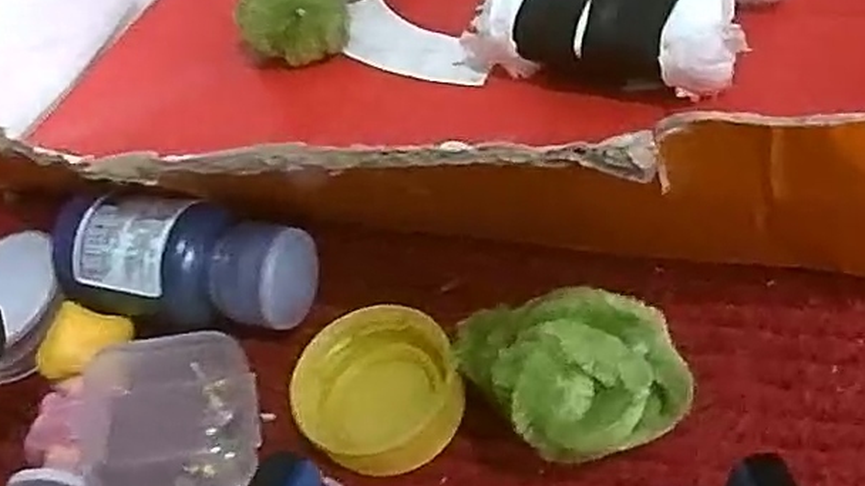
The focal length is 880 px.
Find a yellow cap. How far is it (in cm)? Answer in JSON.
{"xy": [377, 388], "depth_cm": 15.8}
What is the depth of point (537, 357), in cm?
12.6
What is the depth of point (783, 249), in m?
0.15
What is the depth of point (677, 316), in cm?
16.2
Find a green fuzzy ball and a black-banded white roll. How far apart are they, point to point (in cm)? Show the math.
Green fuzzy ball: pixel (576, 374), depth ~ 12.7 cm
Black-banded white roll: pixel (619, 19), depth ~ 18.4 cm
Offset across the image ~ 6.9 cm
Depth offset = 18.4 - 12.7 = 5.7 cm
Straight-line distance = sqrt(offset across the image**2 + depth offset**2) = sqrt(6.9**2 + 5.7**2) = 8.9 cm
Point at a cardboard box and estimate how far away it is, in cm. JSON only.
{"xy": [811, 211], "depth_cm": 13.1}
